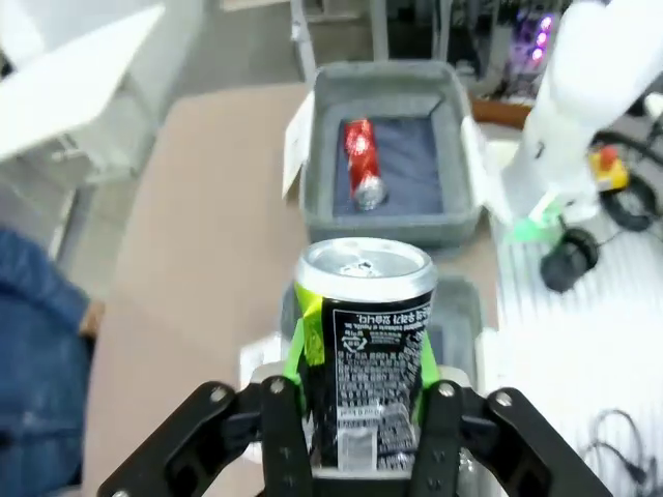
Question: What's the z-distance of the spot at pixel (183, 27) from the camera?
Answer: around 228.1 centimetres

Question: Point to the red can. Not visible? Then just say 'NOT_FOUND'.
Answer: (362, 162)

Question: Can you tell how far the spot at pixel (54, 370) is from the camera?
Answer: around 46.8 centimetres

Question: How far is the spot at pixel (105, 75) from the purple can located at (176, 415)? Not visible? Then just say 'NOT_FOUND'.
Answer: NOT_FOUND

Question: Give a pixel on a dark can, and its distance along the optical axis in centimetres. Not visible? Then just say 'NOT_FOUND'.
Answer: (366, 342), 11.3 centimetres

